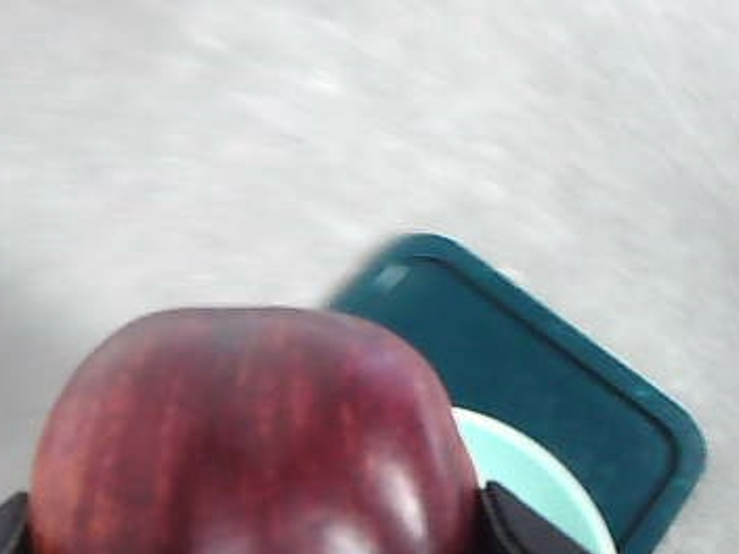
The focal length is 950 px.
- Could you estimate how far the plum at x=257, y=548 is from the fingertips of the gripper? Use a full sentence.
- The plum at x=257, y=548 lies roughly 1.1in from the fingertips.
